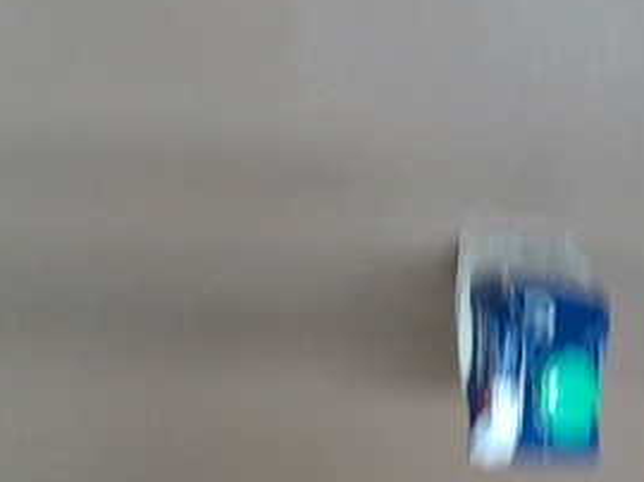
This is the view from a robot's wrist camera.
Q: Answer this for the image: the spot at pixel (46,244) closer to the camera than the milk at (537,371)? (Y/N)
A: N
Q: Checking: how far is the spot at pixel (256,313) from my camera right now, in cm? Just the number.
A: 64.5
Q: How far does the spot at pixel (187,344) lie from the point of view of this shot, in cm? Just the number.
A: 65.5
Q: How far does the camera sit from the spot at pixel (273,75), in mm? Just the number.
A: 617
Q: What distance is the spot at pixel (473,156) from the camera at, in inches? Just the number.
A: 24.0
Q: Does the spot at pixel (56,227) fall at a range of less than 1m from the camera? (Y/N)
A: Y
